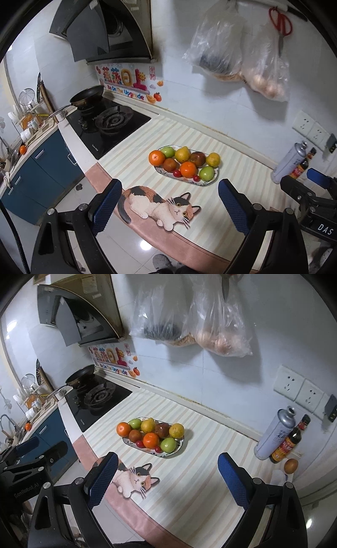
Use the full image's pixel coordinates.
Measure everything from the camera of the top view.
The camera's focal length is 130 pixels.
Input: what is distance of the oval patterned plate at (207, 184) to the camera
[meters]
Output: 0.482 meters
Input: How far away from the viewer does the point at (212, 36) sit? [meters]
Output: 0.265 meters
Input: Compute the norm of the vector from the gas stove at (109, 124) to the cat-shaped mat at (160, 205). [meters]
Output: 0.541 meters
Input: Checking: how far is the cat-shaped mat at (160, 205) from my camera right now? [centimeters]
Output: 42.7 centimeters
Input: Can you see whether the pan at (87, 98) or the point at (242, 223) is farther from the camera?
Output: The pan at (87, 98)
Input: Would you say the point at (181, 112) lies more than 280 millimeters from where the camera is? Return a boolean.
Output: True
